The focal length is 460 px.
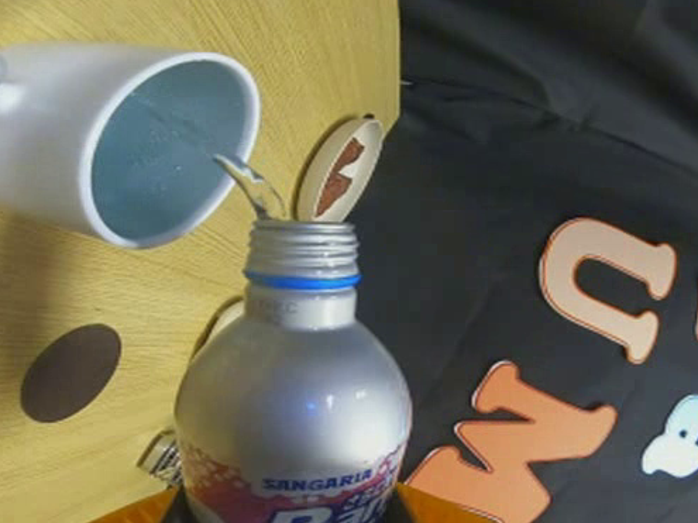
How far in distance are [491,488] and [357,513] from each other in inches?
27.89

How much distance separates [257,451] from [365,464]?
27 mm

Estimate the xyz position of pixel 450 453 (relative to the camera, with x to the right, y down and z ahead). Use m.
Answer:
(0.180, 0.353, 0.676)

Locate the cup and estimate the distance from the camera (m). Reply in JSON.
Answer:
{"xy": [86, 136], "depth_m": 0.091}

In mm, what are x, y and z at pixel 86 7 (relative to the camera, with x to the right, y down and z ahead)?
(-103, -133, 140)

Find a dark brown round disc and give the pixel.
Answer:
(69,374)

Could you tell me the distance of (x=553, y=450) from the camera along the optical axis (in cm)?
65.6

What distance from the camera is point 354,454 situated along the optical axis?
98 millimetres

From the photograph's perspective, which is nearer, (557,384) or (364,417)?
(364,417)

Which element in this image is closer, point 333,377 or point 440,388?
point 333,377

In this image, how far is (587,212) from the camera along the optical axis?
0.727 meters

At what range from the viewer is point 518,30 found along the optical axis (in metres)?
0.639

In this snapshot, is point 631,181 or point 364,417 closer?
point 364,417

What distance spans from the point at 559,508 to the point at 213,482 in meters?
0.813

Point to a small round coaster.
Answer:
(339, 167)

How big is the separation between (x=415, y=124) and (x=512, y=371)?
1.683 ft

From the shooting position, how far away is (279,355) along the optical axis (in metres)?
0.101

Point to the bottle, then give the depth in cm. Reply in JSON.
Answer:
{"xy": [291, 425], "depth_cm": 9.4}

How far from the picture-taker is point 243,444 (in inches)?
3.70

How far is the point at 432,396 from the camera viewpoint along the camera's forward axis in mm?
695

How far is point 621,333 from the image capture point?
683 mm
